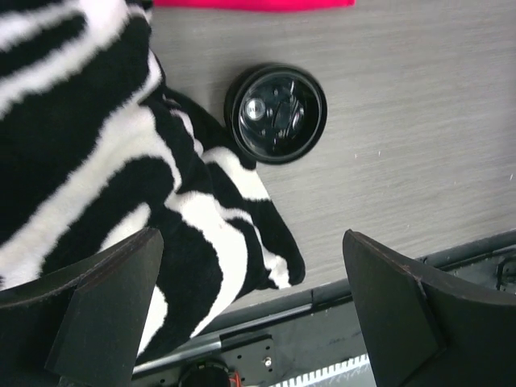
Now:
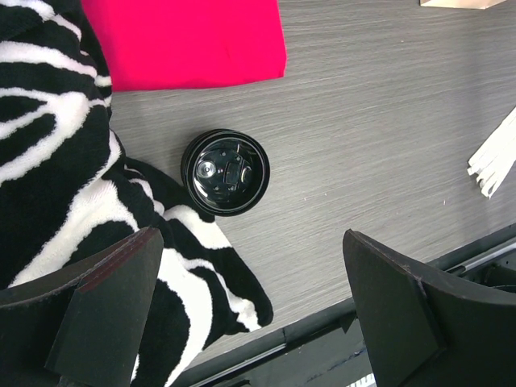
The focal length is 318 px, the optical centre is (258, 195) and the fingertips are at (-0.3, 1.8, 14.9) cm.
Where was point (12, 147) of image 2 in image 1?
[32, 50]
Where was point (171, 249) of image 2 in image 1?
[209, 195]
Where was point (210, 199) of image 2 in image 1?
[254, 143]
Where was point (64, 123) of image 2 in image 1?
[96, 27]
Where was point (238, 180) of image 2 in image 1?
[288, 125]
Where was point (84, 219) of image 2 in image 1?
[116, 150]
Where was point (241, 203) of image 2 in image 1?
[288, 152]
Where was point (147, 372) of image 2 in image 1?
[174, 322]
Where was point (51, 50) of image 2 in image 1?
out of view
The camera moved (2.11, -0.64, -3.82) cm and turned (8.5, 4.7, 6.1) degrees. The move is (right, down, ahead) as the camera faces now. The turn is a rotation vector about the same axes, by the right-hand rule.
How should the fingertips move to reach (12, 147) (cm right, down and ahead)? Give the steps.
Same point in image 1: (32, 50)
Lens distortion: small
Without the rotation = (32, 50) rotated by (-8.5, -4.7, -6.1) degrees = (-9, 122)
Disparity in y = 122 - 147 = -25 px
Pixels from centre = 122 - 195 = -73 px
Depth = (focal length * move down - pixels from centre * move ahead) / disparity = (318 * (-0.64) - (-73) * (-3.82)) / (-25) = (-203.52 - 278.86) / (-25) = -482.38 / (-25) = 19.3 cm
Right of the camera ≈ -15.2 cm
Down from the camera ≈ -2.9 cm
Offset = (right, down, depth) - fingertips = (-15.2, -2.9, 19.3) - (-0.3, 1.8, 14.9) = (-14.9, -4.7, 4.4) cm
Between the fingers? no
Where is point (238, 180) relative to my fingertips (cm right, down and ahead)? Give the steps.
Same point in image 1: (288, 125)
Lens distortion: small
Without the rotation = (288, 125) rotated by (-8.5, -4.7, -6.1) degrees = (257, 172)
Disparity in x = 257 - 238 = 19 px
Pixels from centre = 257 - 258 = -1 px
Depth = (focal length * move right - pixels from centre * move ahead) / disparity = (318 * 2.11 - (-1) * (-3.82)) / 19 = (670.98 - 3.82) / 19 = 667.16 / 19 = 35.1 cm
Right of the camera = (x - centre x) * depth / focal length = (238 - 258) * 35.1 / 318 = -2.2 cm
Down from the camera = (y - centre y) * depth / focal length = (180 - 195) * 35.1 / 318 = -1.7 cm
Offset = (right, down, depth) - fingertips = (-2.2, -1.7, 35.1) - (-0.3, 1.8, 14.9) = (-1.9, -3.5, 20.2) cm
Between the fingers? no
